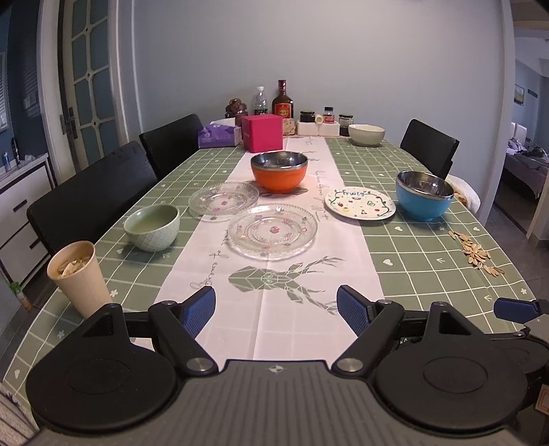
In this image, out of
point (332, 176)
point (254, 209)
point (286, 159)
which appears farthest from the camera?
point (332, 176)

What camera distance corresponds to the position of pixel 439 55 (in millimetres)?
856

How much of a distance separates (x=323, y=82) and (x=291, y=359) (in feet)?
3.763

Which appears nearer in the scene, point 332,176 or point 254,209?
point 254,209

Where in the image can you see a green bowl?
(152,226)

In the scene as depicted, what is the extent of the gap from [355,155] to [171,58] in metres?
1.007

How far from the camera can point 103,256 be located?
37.9 cm

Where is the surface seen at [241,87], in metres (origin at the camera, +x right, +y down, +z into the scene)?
(-0.159, -0.663, 1.069)

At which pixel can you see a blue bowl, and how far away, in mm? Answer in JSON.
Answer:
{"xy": [424, 195], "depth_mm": 406}

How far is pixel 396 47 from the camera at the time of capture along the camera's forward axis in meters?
0.884

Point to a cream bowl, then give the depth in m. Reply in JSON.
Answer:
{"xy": [366, 135], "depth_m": 0.877}

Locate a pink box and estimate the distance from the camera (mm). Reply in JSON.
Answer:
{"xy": [263, 137], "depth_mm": 832}

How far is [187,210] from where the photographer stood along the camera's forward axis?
1.699 feet

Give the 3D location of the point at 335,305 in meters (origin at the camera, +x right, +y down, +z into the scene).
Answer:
(0.073, 0.093, 0.296)

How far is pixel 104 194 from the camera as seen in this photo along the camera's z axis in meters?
0.501

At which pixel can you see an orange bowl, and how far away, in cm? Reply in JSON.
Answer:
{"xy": [279, 171], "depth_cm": 51.1}

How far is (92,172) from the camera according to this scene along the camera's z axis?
1.573 ft

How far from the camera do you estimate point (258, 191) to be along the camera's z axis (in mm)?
576

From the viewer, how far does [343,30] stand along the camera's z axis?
34.55 inches

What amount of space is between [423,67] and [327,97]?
21.41 inches

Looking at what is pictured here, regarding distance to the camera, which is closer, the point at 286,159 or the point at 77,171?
the point at 286,159

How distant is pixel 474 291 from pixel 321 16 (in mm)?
1204
